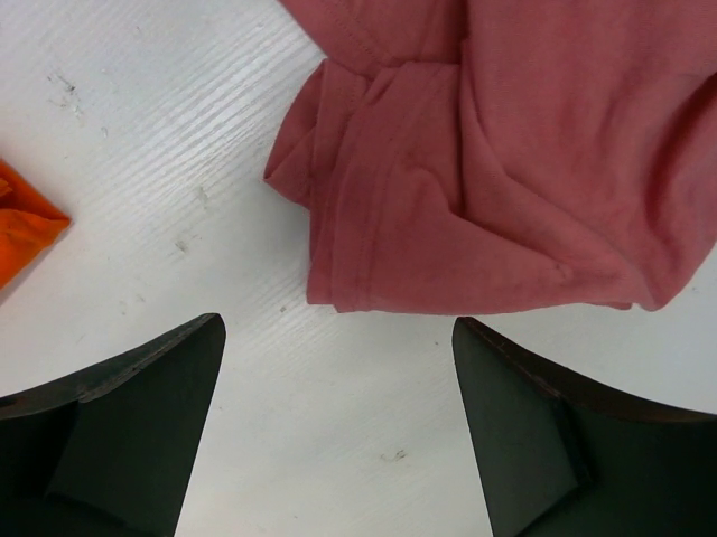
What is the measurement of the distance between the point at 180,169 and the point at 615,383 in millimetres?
296

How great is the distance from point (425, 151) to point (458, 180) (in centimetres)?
1.9

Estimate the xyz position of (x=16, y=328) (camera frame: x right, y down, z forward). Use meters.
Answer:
(-0.182, 0.028, 0.232)

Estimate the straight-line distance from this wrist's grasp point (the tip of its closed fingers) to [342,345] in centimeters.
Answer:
11.0

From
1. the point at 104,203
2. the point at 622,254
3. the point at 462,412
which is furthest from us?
the point at 462,412

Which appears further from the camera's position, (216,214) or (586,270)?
(216,214)

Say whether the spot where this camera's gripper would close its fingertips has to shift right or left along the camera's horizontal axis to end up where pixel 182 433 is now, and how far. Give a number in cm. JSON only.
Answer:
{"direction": "left", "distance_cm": 4.1}

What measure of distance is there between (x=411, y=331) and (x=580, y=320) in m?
0.107

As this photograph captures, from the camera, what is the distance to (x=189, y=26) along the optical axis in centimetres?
19.2

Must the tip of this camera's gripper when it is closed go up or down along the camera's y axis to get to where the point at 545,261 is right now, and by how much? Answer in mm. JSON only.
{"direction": "up", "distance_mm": 23}

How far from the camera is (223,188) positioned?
0.218m

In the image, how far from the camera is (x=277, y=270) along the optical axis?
23.6 cm

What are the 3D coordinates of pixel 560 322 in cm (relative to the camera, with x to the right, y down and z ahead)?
(12.7, 2.9, 26.7)

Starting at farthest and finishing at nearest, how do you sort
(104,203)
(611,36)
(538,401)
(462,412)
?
(462,412), (104,203), (611,36), (538,401)

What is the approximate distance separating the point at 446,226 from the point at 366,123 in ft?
0.192

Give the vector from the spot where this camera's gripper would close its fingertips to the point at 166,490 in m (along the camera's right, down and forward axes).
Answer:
(-0.041, 0.036, -0.042)

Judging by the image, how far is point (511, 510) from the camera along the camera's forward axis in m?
0.099

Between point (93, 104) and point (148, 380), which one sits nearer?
point (148, 380)

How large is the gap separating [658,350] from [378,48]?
256 mm

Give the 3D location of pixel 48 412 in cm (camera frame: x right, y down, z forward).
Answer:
(-4.9, 2.2, 6.9)

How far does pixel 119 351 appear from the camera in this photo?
0.243 meters

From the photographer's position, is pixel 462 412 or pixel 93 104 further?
pixel 462 412

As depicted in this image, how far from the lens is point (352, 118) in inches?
7.70

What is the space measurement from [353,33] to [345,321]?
14.7 cm

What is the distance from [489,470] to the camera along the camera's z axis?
115 mm

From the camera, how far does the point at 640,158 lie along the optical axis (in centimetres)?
18.5

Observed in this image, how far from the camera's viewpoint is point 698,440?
0.047 meters
